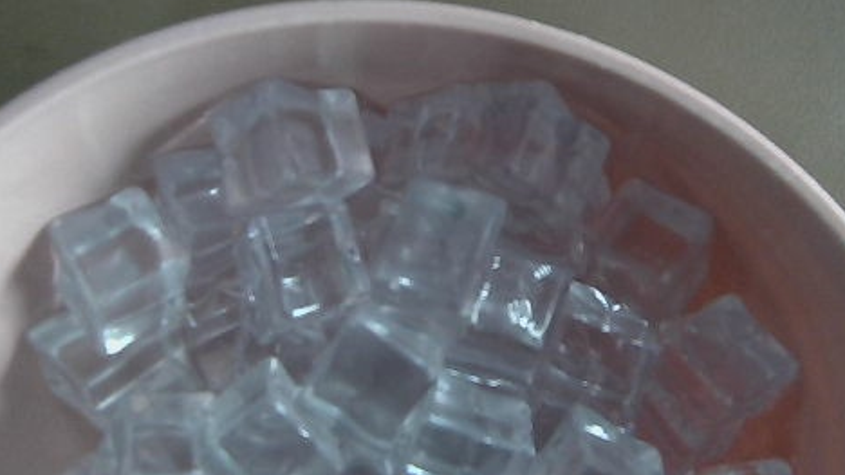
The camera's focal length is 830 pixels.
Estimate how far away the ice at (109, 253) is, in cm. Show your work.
Actual span ≈ 3.0 cm
Edge pixels: (82, 207), (156, 331)
Span in the image = sqrt((156 - 82)^2 + (331 - 207)^2) = 144 px
Depth = focal length * actual span / span in the image = 830 * 3.0 / 144 = 17.3 cm
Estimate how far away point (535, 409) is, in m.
0.177
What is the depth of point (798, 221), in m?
0.140
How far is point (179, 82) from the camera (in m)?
0.146
